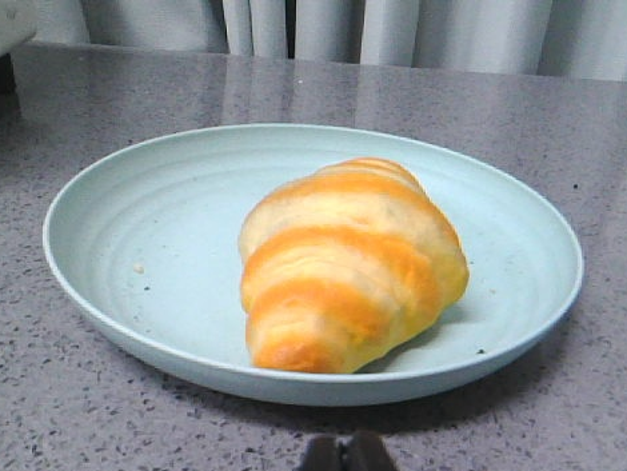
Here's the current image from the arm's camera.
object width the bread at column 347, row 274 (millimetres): 78
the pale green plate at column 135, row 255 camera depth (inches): 10
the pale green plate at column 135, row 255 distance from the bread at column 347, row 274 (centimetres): 10
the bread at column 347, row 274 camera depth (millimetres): 202
